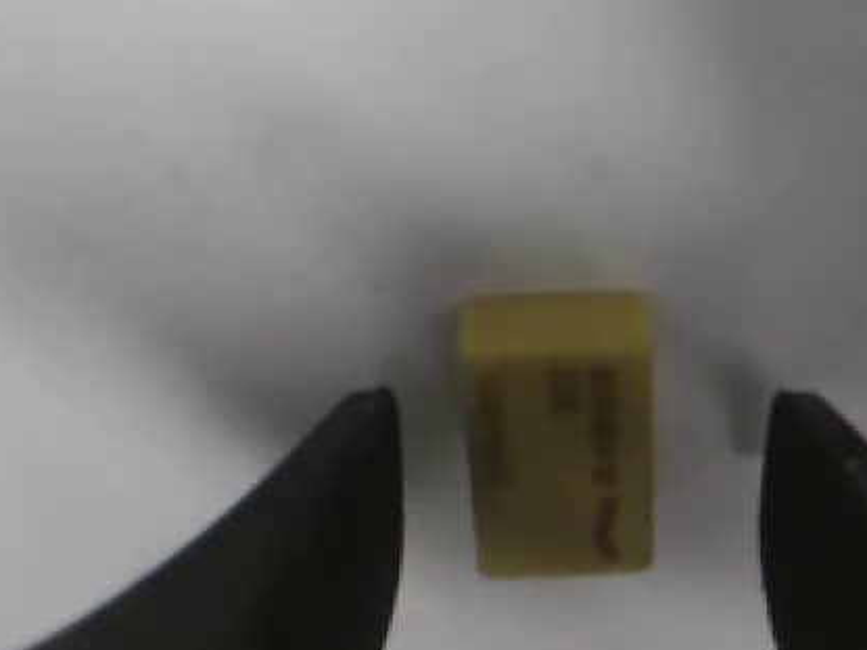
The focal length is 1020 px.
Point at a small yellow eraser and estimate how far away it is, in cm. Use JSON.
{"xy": [560, 364], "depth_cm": 11.3}
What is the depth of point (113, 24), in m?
0.11
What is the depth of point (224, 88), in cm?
11.0
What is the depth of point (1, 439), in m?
0.13
